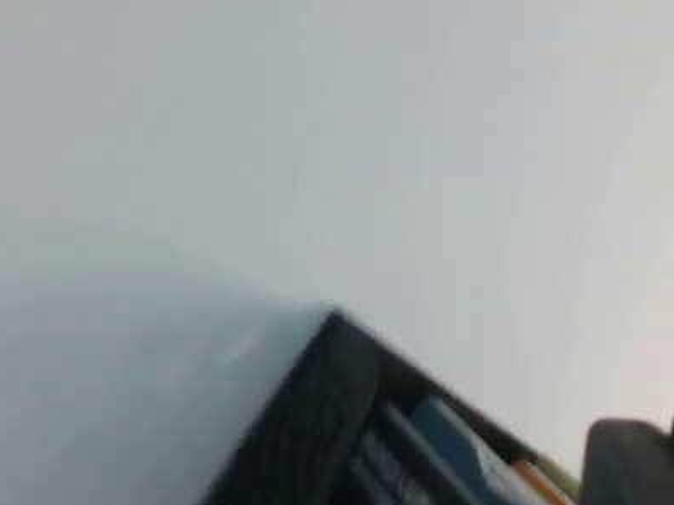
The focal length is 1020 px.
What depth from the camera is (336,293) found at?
2.110 ft

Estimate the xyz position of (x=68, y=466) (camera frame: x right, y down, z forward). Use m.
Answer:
(-0.161, 0.129, 0.613)

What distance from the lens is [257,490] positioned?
632 millimetres

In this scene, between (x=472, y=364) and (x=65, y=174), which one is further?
(x=472, y=364)

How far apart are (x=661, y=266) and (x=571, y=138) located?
125 mm

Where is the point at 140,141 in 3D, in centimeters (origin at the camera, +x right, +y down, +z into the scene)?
(-11.0, -6.2, 56.7)

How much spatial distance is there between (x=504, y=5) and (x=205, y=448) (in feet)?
1.07

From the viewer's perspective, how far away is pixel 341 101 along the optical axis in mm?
603

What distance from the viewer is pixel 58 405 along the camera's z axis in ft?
1.97

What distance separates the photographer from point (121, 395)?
0.61 metres

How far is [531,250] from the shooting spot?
685mm

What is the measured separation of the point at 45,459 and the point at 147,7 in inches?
10.75

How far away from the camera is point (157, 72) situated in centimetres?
55.9

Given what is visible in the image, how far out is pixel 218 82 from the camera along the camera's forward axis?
1.882 ft

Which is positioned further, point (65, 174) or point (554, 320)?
point (554, 320)

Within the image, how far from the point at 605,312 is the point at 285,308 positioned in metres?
0.23

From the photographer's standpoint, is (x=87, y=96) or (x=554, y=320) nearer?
(x=87, y=96)

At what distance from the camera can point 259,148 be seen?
594 millimetres

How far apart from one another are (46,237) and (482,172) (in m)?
0.27

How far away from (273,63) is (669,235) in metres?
0.31

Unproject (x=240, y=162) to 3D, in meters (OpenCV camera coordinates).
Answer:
(-0.056, -0.052, 0.592)
